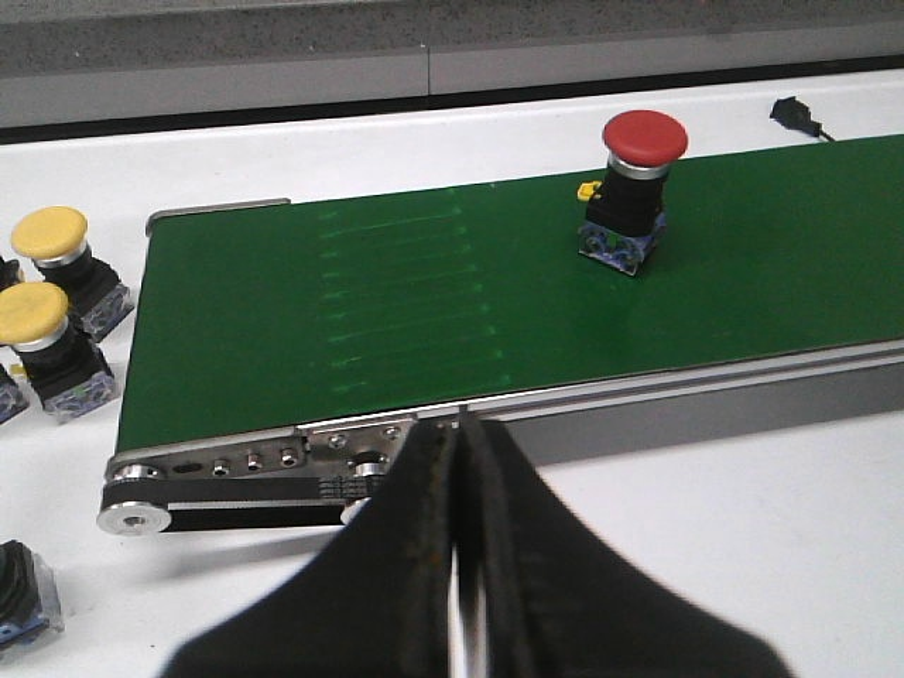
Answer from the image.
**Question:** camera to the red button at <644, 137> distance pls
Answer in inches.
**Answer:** Depth: 12.4 inches.

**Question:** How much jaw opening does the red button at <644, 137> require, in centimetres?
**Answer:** Somewhere near 3.7 centimetres.

